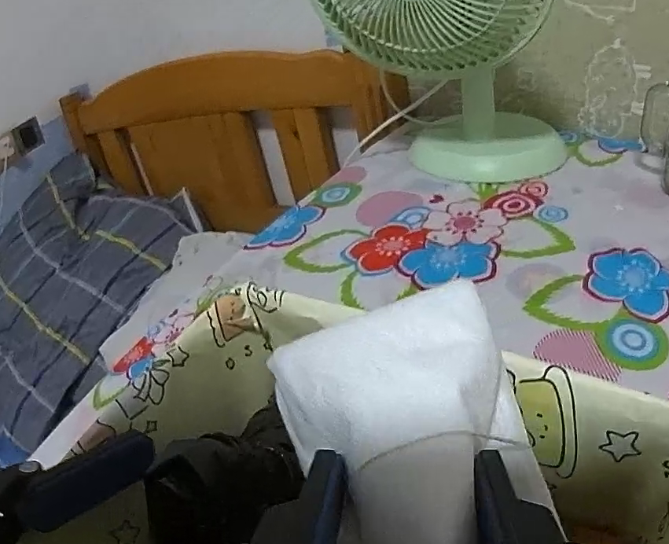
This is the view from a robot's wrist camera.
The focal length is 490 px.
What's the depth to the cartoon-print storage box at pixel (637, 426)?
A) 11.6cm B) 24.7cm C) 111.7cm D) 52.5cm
A) 11.6cm
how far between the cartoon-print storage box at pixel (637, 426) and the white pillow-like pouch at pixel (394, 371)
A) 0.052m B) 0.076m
B) 0.076m
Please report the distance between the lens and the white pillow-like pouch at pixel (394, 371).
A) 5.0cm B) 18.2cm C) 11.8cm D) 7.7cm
C) 11.8cm
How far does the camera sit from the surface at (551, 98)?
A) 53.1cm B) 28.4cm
A) 53.1cm
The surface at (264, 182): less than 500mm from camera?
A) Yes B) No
B) No
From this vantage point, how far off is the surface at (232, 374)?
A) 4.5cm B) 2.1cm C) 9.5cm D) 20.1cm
D) 20.1cm
